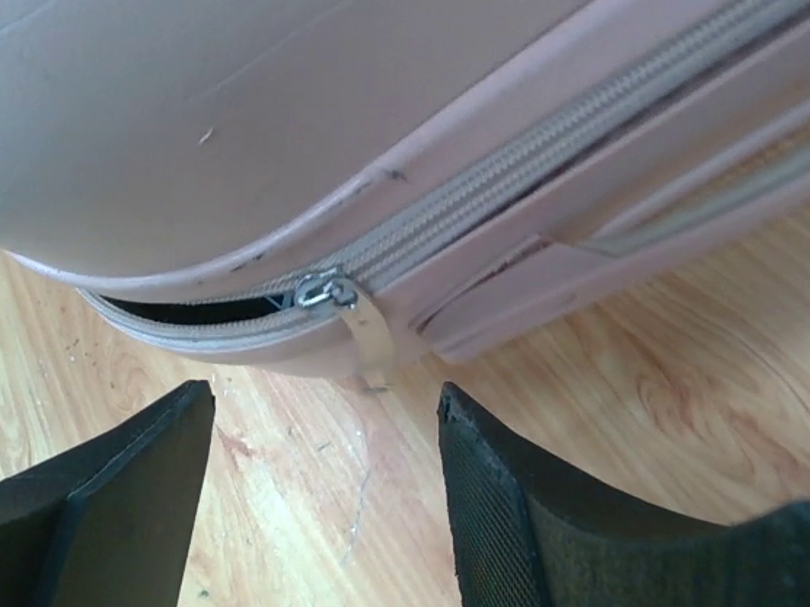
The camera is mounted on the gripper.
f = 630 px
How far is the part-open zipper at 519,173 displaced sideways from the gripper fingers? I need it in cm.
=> Right: 4 cm
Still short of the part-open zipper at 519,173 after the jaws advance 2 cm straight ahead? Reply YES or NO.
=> NO
